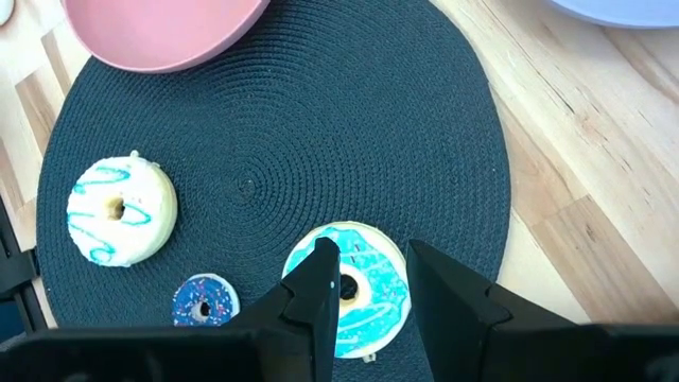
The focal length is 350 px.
Suppose the image is rotated 180 degrees. Which of the white donut at x=111, y=207 or the blue donut at x=365, y=308 would end up nearer the top edge? Answer: The blue donut
Would moving the blue donut at x=365, y=308 a bit to the left, as the camera sees it, bring it sideways closer to the small purple donut at x=202, y=300? Answer: Yes
From the camera's perspective, if the gripper moves sideways to knock the small purple donut at x=202, y=300 aside, is the gripper side closest to the small purple donut at x=202, y=300 its left or right? Answer: Left
Which side edge of the image does the blue donut at x=365, y=308 manage to be nearer to than the white donut at x=111, y=207, left or right? Answer: Right
If the robot's rightward approach in the camera view was meant to end in line with the white donut at x=111, y=207, which error did it make, stopped short or overshot? Answer: Overshot
